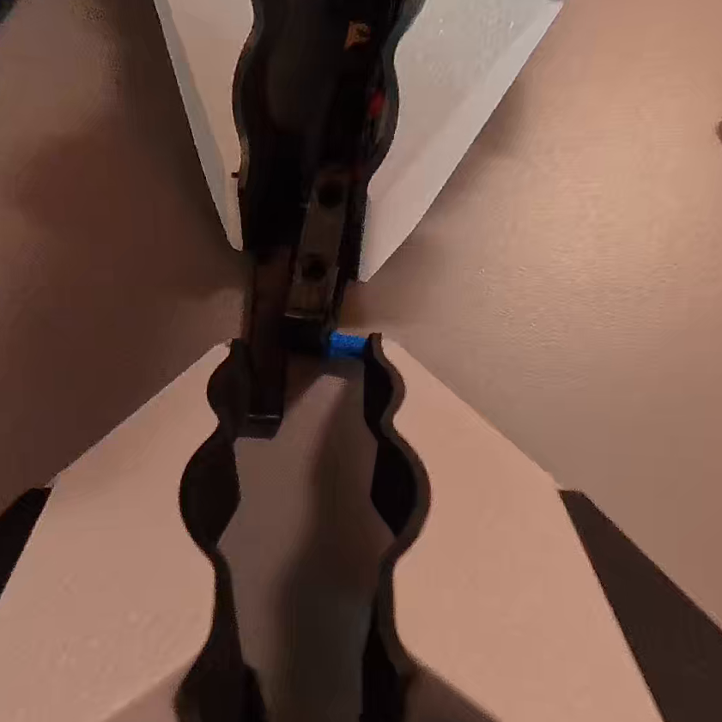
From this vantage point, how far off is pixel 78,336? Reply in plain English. Its depth is about 6.1 inches.
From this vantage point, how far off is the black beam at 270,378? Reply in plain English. Its depth is about 5.9 inches.
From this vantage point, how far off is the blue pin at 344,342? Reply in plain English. Its depth is about 6.0 inches.
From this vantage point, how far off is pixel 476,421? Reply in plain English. Its depth is about 4.3 inches.
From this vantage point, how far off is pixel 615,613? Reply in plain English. Its depth is about 3.0 inches.
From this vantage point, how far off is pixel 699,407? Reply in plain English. Its depth is about 6.2 inches.
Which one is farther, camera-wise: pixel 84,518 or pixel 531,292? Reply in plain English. Looks like pixel 531,292.
